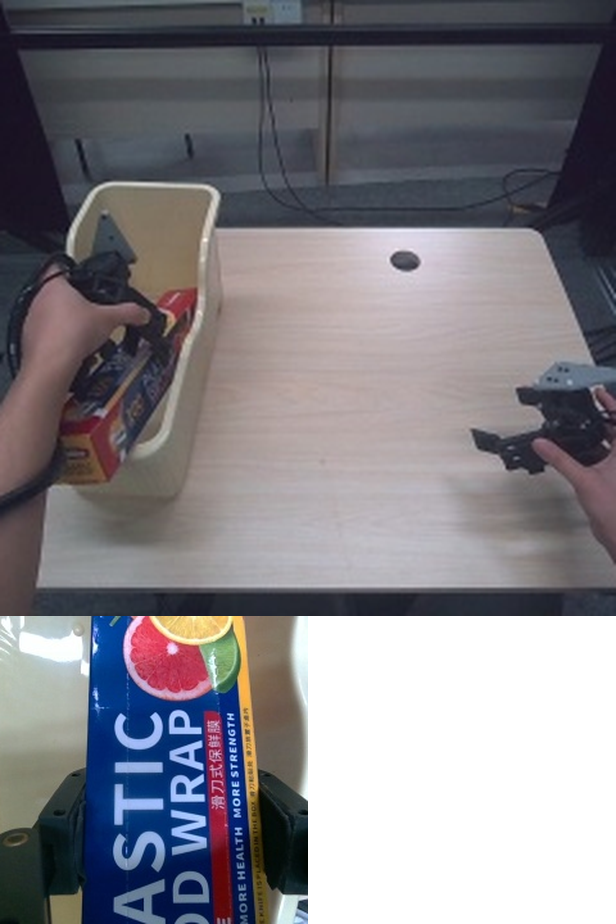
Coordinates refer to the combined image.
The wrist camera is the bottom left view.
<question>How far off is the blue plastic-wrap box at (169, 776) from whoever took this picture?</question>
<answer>Around 82 millimeters</answer>
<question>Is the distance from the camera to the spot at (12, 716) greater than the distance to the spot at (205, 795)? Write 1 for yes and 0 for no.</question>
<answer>1</answer>
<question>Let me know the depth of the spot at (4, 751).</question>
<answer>Around 210 millimeters</answer>
